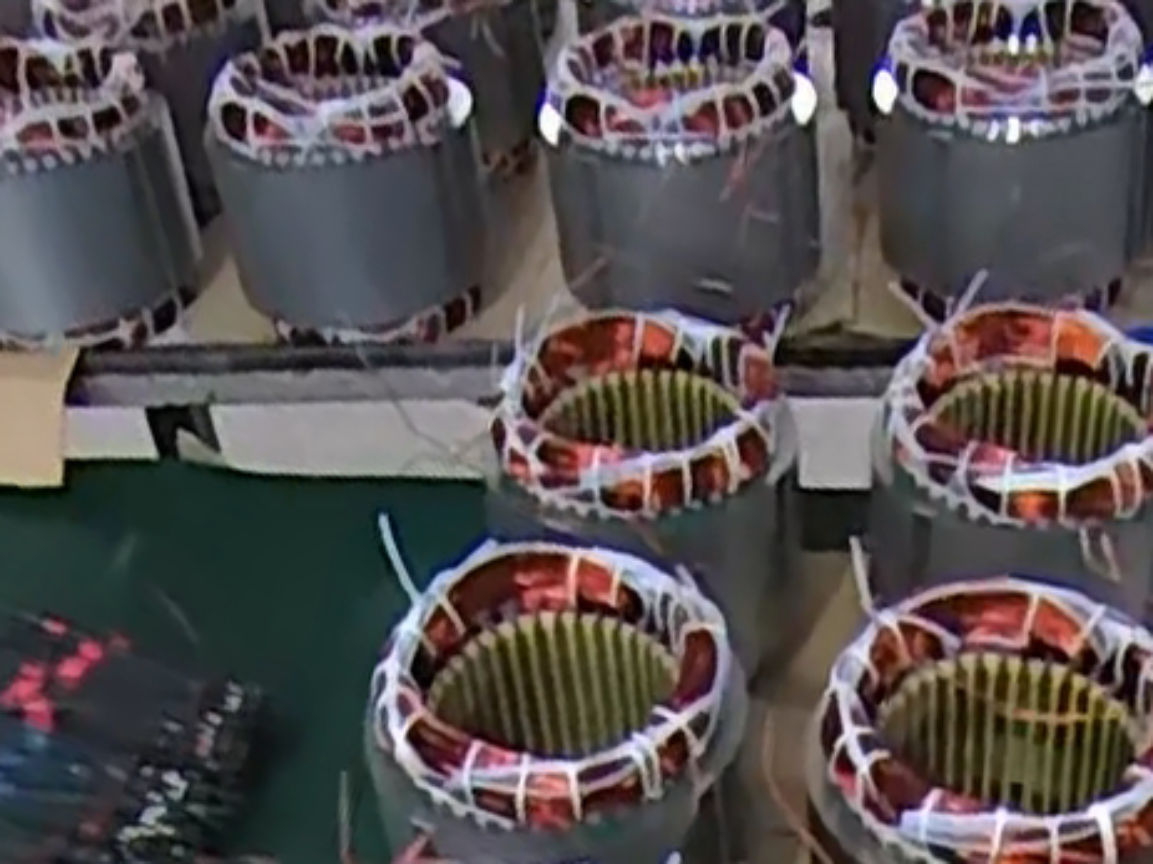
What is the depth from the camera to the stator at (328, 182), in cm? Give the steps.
Edge pixels: (344, 26), (344, 342)
Physical span across the view ≈ 19.3 cm
Apparent span = 342 − 26 = 316 px
Focal length ≈ 1760 px
Depth = focal length × physical span / apparent span = 1760 × 19.3 / 316 = 107.5 cm
